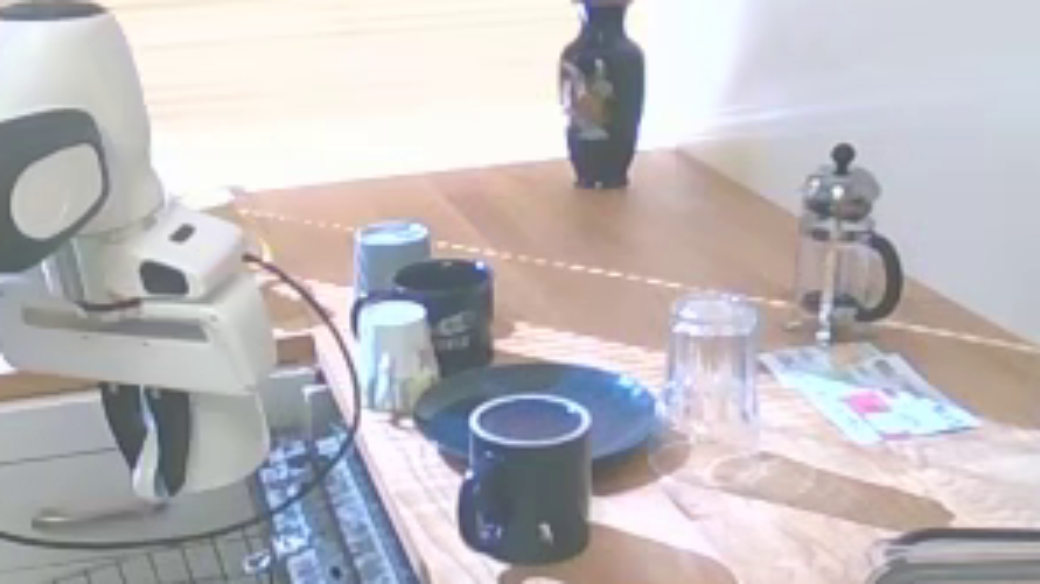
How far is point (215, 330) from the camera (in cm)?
84.9
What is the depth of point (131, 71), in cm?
80.8
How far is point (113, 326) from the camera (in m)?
0.890
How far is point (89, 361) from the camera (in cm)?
91.2
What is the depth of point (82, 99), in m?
0.779
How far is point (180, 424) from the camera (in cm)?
94.0
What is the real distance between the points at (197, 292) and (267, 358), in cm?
7.5
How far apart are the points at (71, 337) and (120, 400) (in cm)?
5.6
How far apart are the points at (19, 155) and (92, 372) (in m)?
0.219
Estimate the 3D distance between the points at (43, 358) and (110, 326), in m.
0.065
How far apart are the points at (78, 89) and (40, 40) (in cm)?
3.3
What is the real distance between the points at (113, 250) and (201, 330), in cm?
7.5
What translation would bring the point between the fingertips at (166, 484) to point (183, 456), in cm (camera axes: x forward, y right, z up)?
-1.4, 1.4, 2.1
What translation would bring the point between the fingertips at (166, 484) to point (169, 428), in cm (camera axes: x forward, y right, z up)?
-4.7, 0.9, 4.1
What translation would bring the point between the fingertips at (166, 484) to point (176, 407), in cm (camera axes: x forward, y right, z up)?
-4.6, 1.4, 5.5
